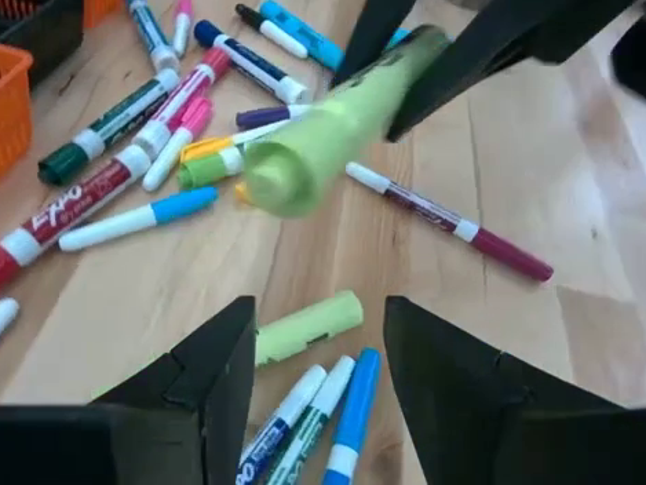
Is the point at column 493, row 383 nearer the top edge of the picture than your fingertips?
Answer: No.
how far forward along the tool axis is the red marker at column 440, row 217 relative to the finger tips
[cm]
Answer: That'd be 16.2 cm.
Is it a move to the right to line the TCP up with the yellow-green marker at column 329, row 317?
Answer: Yes
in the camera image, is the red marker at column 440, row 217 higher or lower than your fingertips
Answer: In the camera image, the red marker at column 440, row 217 appears higher than the fingertips.
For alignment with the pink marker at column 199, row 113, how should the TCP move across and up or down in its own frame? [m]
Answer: The alignment correction needed for the pink marker at column 199, row 113 in the gripper's frame is 0.067 m to the left and 0.034 m up.
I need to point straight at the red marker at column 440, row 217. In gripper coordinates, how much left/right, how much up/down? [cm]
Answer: In the tool frame, pointing the fingers straight at the red marker at column 440, row 217 calls for a shift of 8.4 cm to the right and 2.3 cm down.
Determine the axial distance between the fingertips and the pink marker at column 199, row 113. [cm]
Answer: 21.2 cm.
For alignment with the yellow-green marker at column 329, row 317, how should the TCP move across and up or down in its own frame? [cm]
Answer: In the tool frame, pointing the fingers straight at the yellow-green marker at column 329, row 317 calls for a shift of 1.2 cm to the right and 5.1 cm down.
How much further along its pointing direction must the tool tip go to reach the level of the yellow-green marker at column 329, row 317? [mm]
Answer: I'd say 90 mm.
